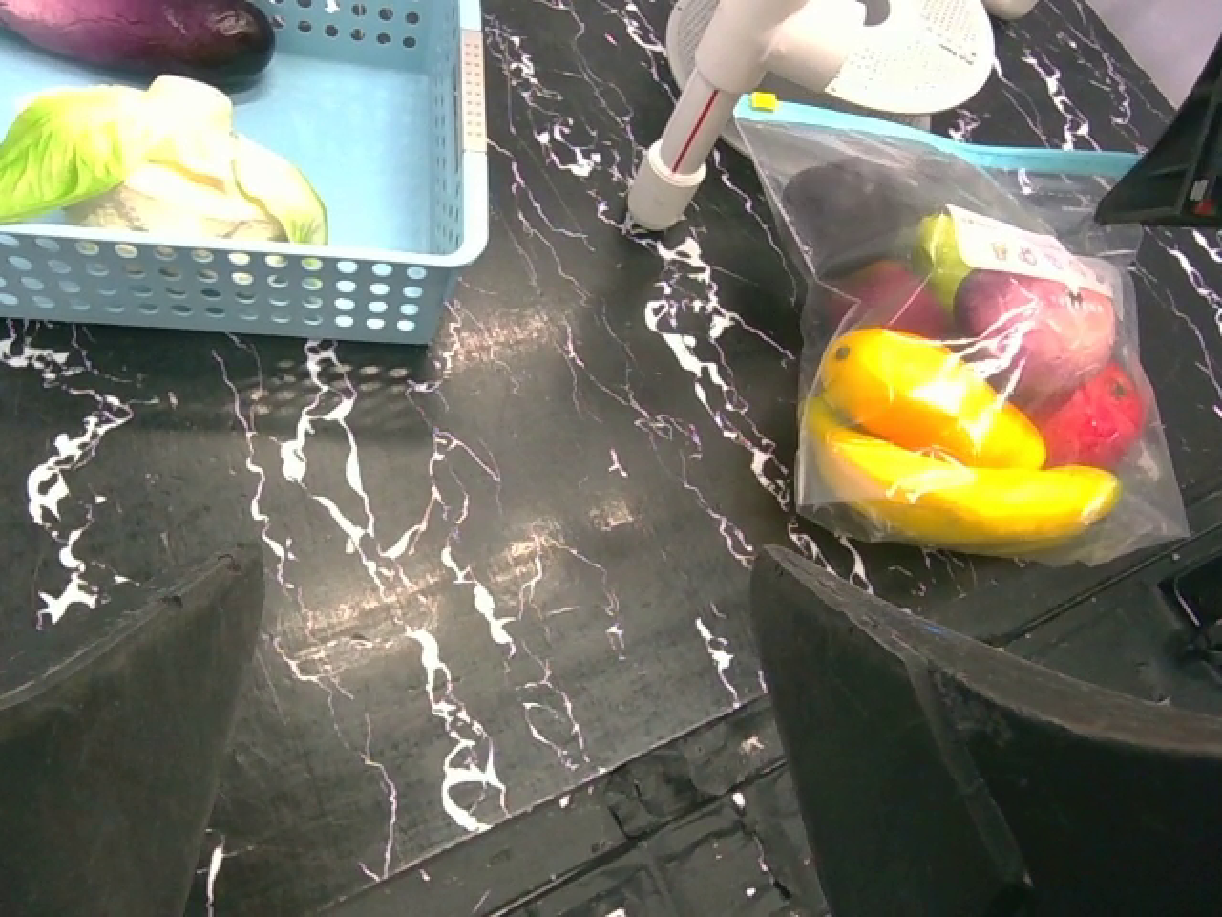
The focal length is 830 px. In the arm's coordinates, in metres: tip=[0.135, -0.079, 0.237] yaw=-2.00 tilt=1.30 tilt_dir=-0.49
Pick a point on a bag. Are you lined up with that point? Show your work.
Bag: pixel (984, 438)
Where the gripper would land if lowered straight down: (394, 719)
Offset right in the picture ≈ 0.266 m
Offset up in the picture ≈ 0.130 m
Picture right, in the arm's axes = (cos(yaw), sin(yaw)) = (cos(-2.00), sin(-2.00)) = (-0.416, -0.909)
Picture up, in the arm's axes = (-sin(yaw), cos(yaw)) = (0.909, -0.416)
Move = offset right × picture right + offset up × picture up = 0.266 × (-0.416, -0.909) + 0.130 × (0.909, -0.416) = (0.008, -0.296) m
New position = tip + move = (0.135, -0.079) + (0.008, -0.296) = (0.143, -0.375) m
Length of the move = √(0.008² + (-0.296)²) = 0.296 m
Lined up (within 0.02 m)? 0.296 ≥ 0.02, so no
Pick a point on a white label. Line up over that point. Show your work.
White label: pixel (1005, 249)
Where the gripper would land if lowered straight down: (394, 719)
Offset right in the picture ≈ 0.265 m
Offset up in the picture ≈ 0.209 m
Picture right, in the arm's axes = (cos(yaw), sin(yaw)) = (cos(-2.00), sin(-2.00)) = (-0.416, -0.909)
Picture up, in the arm's axes = (-sin(yaw), cos(yaw)) = (0.909, -0.416)
Move = offset right × picture right + offset up × picture up = 0.265 × (-0.416, -0.909) + 0.209 × (0.909, -0.416) = (0.080, -0.328) m
New position = tip + move = (0.135, -0.079) + (0.080, -0.328) = (0.215, -0.407) m
Length of the move = √(0.080² + (-0.328)²) = 0.338 m
Lined up before the move (within 0.02 m)? 0.338 ≥ 0.02, so no
